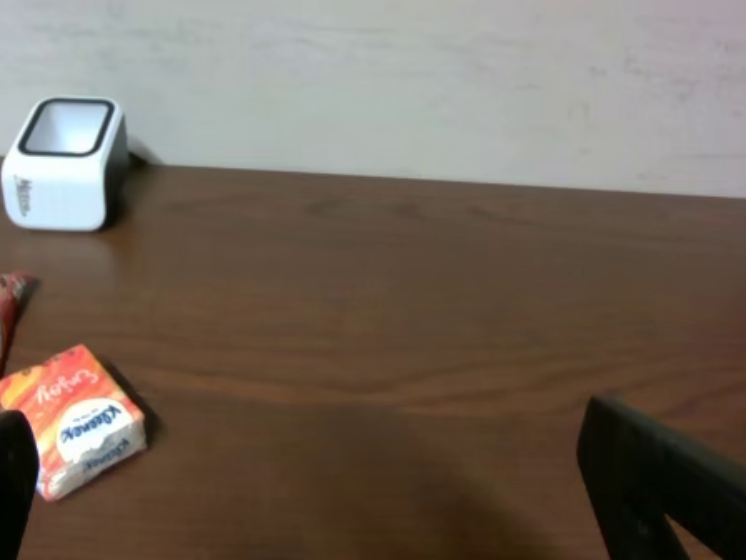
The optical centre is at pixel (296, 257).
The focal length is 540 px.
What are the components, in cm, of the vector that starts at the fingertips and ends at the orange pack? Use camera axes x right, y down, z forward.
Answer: (-10.6, 4.1, 16.9)
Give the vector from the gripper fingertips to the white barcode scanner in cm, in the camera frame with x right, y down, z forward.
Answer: (-19.6, -11.9, 36.3)
